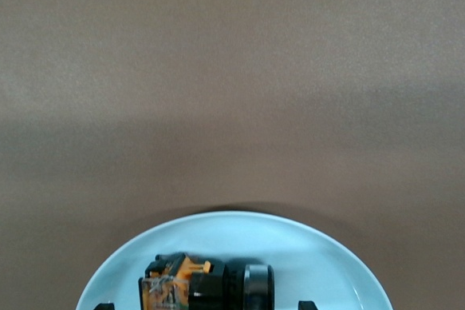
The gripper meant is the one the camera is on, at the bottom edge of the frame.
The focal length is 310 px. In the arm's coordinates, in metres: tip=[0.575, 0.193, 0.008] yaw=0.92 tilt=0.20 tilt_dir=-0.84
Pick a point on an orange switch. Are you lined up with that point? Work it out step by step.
Orange switch: at (206, 304)
Spot straight below the gripper: (208, 308)
Gap right in the image ≈ 0.001 m
Gap up in the image ≈ 0.013 m
Image right, in the arm's axes = (cos(yaw), sin(yaw)) = (cos(0.92), sin(0.92)) = (0.606, 0.796)
Image up, in the arm's axes = (-sin(yaw), cos(yaw)) = (-0.796, 0.606)
Move = gap right * image right + gap up * image up = 0.001 * (0.606, 0.796) + 0.013 * (-0.796, 0.606) = (-0.010, 0.009) m
New position = tip + move = (0.575, 0.193) + (-0.010, 0.009) = (0.565, 0.202) m
Length of the move = sqrt((-0.010)^2 + 0.009^2) = 0.013 m
Lined up (within 0.02 m)? 0.013 < 0.02, so yes
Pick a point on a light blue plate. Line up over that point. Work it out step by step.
Light blue plate: at (329, 260)
Spot straight below the gripper: (208, 308)
Gap right in the image ≈ 0.066 m
Gap up in the image ≈ 0.021 m
Image right, in the arm's axes = (cos(yaw), sin(yaw)) = (cos(0.92), sin(0.92)) = (0.606, 0.796)
Image up, in the arm's axes = (-sin(yaw), cos(yaw)) = (-0.796, 0.606)
Move = gap right * image right + gap up * image up = 0.066 * (0.606, 0.796) + 0.021 * (-0.796, 0.606) = (0.023, 0.065) m
New position = tip + move = (0.575, 0.193) + (0.023, 0.065) = (0.598, 0.258) m
Length of the move = sqrt(0.023^2 + 0.065^2) = 0.069 m
Lined up before the move (within 0.02 m)? 0.069 >= 0.02, so no
